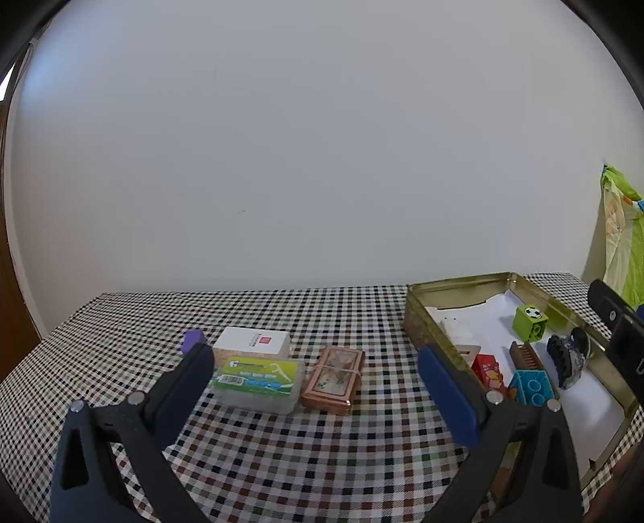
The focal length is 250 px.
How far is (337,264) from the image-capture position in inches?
16.01

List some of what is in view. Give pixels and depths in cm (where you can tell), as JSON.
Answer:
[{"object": "white charger", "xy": [457, 330], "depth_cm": 22.5}, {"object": "checkered tabletop", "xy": [281, 442], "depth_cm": 16.1}, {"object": "copper-coloured flat case", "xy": [335, 379], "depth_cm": 20.3}, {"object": "purple block", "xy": [192, 340]}, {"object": "floss-pick box", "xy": [257, 380], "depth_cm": 19.3}, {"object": "white box", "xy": [253, 342], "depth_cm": 24.6}]

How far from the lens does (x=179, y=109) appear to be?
32.4 cm

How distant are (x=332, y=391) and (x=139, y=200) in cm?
49.3

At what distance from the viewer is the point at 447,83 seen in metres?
0.272

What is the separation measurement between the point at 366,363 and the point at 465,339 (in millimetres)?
107

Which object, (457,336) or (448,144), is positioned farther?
(448,144)

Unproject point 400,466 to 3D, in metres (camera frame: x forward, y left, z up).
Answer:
(0.130, -0.061, -0.141)

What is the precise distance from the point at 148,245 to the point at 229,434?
0.424m

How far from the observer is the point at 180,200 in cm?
38.9

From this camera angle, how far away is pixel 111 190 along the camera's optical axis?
0.388m

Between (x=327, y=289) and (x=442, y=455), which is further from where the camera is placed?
(x=327, y=289)

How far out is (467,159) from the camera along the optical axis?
0.320m

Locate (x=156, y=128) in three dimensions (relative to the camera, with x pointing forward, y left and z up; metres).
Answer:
(0.339, 0.305, 0.274)

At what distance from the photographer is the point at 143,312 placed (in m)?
0.368

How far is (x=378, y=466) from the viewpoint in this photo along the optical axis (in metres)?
0.133

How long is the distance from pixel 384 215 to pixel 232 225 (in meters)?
0.252
